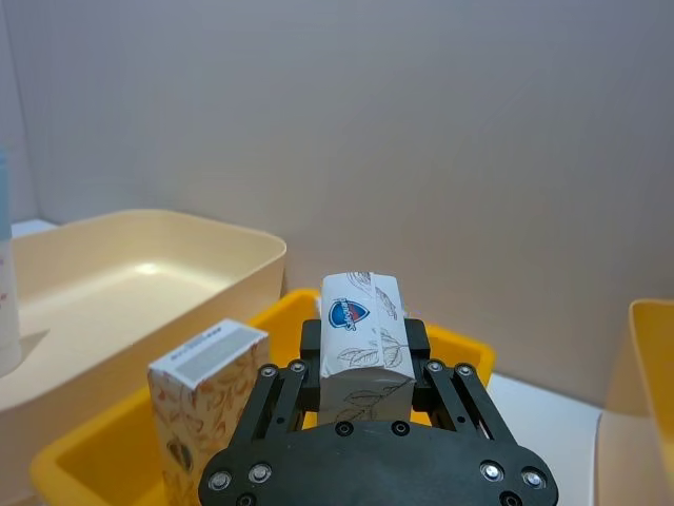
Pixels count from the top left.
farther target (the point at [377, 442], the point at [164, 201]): the point at [164, 201]
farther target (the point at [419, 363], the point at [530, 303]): the point at [530, 303]
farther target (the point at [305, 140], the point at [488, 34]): the point at [305, 140]
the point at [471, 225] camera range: 380 mm
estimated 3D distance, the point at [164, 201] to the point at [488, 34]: 444 mm
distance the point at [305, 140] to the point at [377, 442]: 365 mm
